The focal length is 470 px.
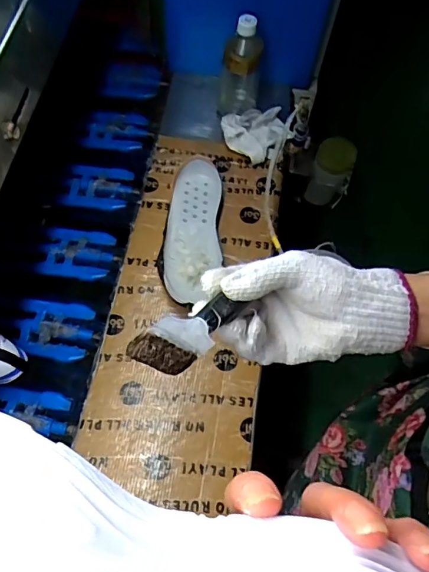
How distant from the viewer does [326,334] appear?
0.35 m

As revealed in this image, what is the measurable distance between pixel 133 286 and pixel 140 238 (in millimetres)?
83

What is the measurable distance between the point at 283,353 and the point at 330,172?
569 mm

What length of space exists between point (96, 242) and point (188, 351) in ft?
1.70

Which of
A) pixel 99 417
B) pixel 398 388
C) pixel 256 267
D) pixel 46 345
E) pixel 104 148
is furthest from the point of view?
pixel 104 148

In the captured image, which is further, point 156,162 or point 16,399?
point 156,162

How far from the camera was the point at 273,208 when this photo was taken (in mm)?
763

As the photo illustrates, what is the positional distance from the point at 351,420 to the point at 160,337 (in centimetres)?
35.0

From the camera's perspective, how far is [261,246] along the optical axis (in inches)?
29.30

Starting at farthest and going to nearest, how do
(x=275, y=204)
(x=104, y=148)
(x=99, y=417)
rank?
(x=104, y=148) → (x=275, y=204) → (x=99, y=417)

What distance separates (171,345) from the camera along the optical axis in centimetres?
29.5

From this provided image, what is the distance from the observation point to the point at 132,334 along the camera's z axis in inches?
26.57

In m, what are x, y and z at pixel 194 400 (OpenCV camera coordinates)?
(-0.027, 0.157, 0.638)

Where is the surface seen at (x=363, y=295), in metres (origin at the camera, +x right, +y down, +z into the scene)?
(0.108, 0.007, 0.346)

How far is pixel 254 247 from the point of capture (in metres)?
0.74

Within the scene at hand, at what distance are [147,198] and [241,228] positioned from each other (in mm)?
163

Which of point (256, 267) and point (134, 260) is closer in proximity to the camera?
point (256, 267)

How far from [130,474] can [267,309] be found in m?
0.34

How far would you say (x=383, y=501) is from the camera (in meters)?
0.40

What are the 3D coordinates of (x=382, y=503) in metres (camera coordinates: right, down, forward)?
(0.142, 0.184, 0.401)

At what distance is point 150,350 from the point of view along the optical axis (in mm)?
288

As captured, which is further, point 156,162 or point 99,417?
point 156,162

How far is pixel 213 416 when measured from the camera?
2.076 feet
